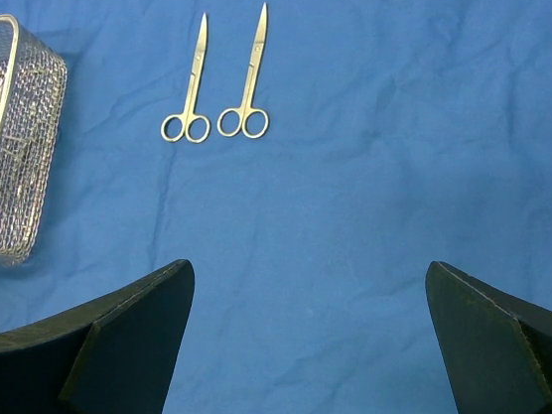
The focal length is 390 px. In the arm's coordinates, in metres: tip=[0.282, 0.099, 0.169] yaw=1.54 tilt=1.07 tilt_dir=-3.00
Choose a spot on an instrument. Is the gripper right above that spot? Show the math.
Instrument: pixel (244, 111)
Going straight down, the gripper lands at: (366, 273)
Error right in the picture ≈ -0.110 m
Error up in the picture ≈ 0.150 m
Picture right, in the arm's axes = (cos(yaw), sin(yaw)) = (cos(1.54), sin(1.54)) = (0.031, 1.000)
Picture up, in the arm's axes = (-sin(yaw), cos(yaw)) = (-1.000, 0.031)
Move = error right × picture right + error up × picture up = -0.110 × (0.031, 1.000) + 0.150 × (-1.000, 0.031) = (-0.153, -0.105) m
Target = tip + move = (0.282, 0.099) + (-0.153, -0.105) = (0.129, -0.006) m
Distance to move = √((-0.153)² + (-0.105)²) = 0.186 m
Lined up (within 0.02 m)? 0.186 ≥ 0.02, so no
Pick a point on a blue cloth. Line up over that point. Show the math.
Blue cloth: pixel (449, 126)
Going straight down, the gripper lands at: (366, 273)
Error right in the picture ≈ 0.068 m
Error up in the picture ≈ 0.116 m
Picture right, in the arm's axes = (cos(yaw), sin(yaw)) = (cos(1.54), sin(1.54)) = (0.031, 1.000)
Picture up, in the arm's axes = (-sin(yaw), cos(yaw)) = (-1.000, 0.031)
Move = error right × picture right + error up × picture up = 0.068 × (0.031, 1.000) + 0.116 × (-1.000, 0.031) = (-0.114, 0.072) m
Target = tip + move = (0.282, 0.099) + (-0.114, 0.072) = (0.168, 0.171) m
Distance to move = √((-0.114)² + 0.072²) = 0.135 m
Lined up to begin with (within 0.02 m)? 0.135 ≥ 0.02, so no
